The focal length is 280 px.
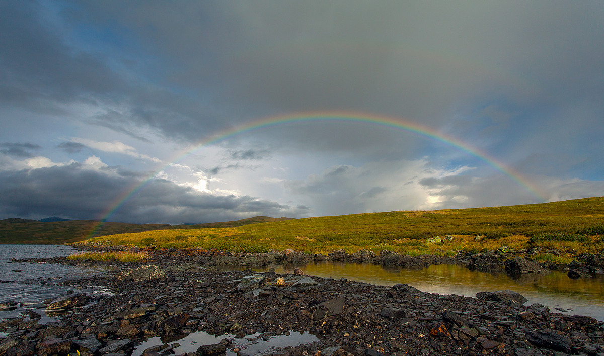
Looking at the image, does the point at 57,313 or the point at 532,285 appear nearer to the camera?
the point at 57,313

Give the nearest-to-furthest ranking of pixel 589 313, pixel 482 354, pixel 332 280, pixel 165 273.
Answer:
pixel 482 354 < pixel 589 313 < pixel 332 280 < pixel 165 273

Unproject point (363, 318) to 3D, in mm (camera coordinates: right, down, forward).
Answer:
(2328, 5336, 10562)

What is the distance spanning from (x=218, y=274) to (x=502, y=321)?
20.3m

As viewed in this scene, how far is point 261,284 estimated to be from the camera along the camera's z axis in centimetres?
1628

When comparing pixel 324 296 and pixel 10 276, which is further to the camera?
pixel 10 276

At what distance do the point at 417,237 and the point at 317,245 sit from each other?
19315mm

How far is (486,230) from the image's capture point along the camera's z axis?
5366 centimetres

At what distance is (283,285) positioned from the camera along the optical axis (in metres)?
16.3

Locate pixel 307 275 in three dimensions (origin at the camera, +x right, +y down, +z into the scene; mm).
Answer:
(433, 7979, 22734)

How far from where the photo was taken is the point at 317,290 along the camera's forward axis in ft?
50.8

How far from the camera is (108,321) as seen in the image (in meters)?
10.8

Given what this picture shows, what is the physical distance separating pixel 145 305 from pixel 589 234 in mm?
52686

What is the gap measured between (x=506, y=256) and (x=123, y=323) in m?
38.4

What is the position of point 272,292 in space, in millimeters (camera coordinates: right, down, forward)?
(-1508, 5864, 14211)

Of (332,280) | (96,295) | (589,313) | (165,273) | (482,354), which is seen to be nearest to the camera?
(482,354)

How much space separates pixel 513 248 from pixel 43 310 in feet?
152

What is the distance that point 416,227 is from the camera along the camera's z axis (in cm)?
7088

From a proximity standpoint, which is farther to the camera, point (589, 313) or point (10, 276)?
point (10, 276)

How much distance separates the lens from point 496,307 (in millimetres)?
12164

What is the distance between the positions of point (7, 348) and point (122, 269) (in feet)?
74.7

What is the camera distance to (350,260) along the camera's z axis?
36.0 metres

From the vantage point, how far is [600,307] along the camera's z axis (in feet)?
41.8
